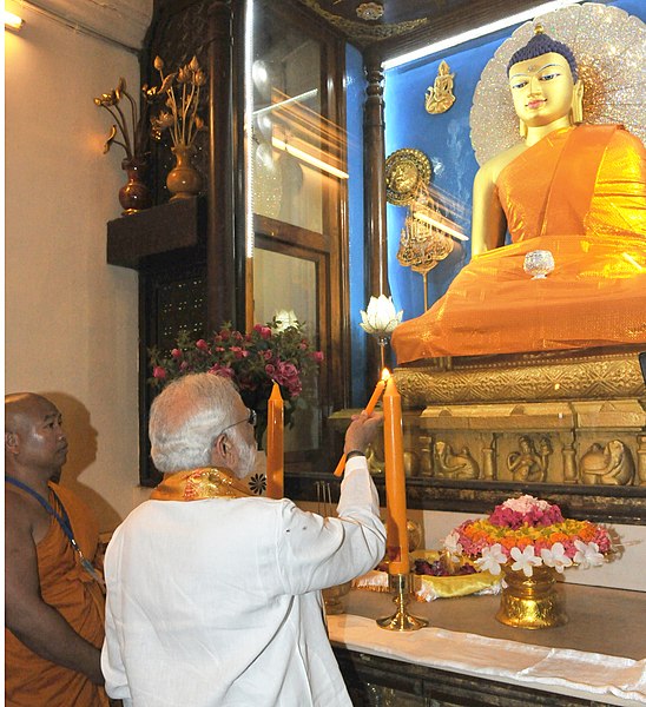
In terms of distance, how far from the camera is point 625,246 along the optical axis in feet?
9.95

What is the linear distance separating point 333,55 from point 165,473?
299cm

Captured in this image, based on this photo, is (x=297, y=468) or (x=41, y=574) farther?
(x=297, y=468)

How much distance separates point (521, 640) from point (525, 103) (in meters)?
2.65

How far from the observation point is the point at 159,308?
3773 mm

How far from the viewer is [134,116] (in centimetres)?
384

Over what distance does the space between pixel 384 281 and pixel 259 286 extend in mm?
637

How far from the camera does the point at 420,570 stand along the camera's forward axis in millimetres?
2016

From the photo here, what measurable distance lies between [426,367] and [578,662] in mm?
1735

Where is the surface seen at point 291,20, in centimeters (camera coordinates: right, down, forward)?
(-15, -165, 364)

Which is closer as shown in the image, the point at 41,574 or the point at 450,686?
the point at 450,686

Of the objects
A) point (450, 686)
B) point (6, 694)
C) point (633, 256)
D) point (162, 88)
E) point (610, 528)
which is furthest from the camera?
point (162, 88)

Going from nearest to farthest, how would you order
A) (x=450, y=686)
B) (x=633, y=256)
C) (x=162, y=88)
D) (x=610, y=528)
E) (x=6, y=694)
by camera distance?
(x=450, y=686), (x=6, y=694), (x=610, y=528), (x=633, y=256), (x=162, y=88)

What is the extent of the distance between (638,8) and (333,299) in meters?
1.88

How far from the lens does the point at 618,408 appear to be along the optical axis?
7.68 feet

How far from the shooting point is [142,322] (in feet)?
12.5

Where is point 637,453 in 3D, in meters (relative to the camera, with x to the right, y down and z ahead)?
(0.97, 0.31, 2.26)

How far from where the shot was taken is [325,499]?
2.70 m

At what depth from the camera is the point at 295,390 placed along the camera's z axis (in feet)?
7.73

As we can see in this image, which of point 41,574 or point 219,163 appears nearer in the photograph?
point 41,574

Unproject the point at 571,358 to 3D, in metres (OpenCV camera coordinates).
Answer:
(0.89, 0.02, 2.65)

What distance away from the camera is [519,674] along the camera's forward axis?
1311mm

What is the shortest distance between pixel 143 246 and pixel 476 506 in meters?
2.03
